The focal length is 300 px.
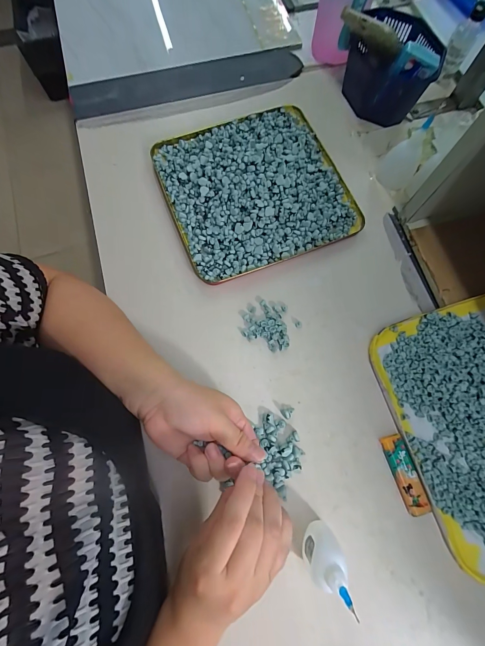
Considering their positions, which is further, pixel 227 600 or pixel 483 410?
pixel 483 410

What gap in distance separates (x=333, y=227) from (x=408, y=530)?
0.359 meters

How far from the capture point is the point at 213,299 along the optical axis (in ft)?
1.248

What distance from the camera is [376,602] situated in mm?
293

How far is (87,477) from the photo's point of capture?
8.97 inches

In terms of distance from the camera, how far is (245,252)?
1.251ft

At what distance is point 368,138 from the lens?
1.563 ft

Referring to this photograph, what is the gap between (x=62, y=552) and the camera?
201 mm

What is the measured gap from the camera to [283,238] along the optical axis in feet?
1.271

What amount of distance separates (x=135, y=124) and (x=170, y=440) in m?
0.485

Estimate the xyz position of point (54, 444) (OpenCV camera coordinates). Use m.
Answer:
(-0.135, 0.088, 0.213)

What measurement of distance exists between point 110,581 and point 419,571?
0.294 metres

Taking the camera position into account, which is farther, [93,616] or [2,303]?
[2,303]

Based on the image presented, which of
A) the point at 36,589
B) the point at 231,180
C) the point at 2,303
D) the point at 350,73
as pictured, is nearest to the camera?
the point at 36,589

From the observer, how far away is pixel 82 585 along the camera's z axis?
0.629ft

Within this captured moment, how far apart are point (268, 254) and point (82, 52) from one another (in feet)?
2.833

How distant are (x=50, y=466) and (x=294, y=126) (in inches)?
19.77

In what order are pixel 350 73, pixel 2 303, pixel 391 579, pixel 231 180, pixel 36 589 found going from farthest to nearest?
pixel 350 73 → pixel 231 180 → pixel 391 579 → pixel 2 303 → pixel 36 589

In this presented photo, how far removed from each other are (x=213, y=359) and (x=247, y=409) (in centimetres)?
7.1

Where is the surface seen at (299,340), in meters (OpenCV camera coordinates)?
(0.070, 0.022, 0.364)

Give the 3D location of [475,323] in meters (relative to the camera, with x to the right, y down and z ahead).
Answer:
(0.277, 0.001, 0.353)

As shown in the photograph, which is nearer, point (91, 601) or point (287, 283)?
point (91, 601)

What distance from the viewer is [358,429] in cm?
33.7
